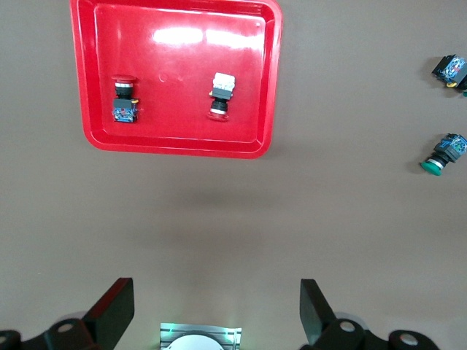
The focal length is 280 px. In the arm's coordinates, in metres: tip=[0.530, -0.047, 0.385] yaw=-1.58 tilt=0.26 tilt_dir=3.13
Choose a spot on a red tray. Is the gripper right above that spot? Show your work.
Red tray: pixel (172, 44)
Spot straight below the gripper: (229, 139)
Gap right in the picture: about -0.094 m
Gap up in the picture: about 0.167 m
Picture right, in the arm's axes = (cos(yaw), sin(yaw)) = (cos(-1.58), sin(-1.58)) = (-0.009, -1.000)
Picture up, in the arm's axes = (-sin(yaw), cos(yaw)) = (1.000, -0.009)
Move = gap right * picture right + gap up * picture up = -0.094 * (-0.009, -1.000) + 0.167 * (1.000, -0.009) = (0.168, 0.092) m
New position = tip + move = (0.530, -0.047) + (0.168, 0.092) = (0.698, 0.045) m
Length of the move = sqrt(0.168^2 + 0.092^2) = 0.192 m
Lined up (within 0.02 m)? 0.192 >= 0.02, so no
